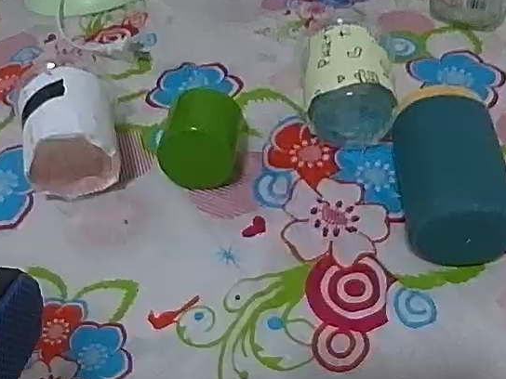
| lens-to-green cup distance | 34 centimeters |
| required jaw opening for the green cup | 5 centimeters |
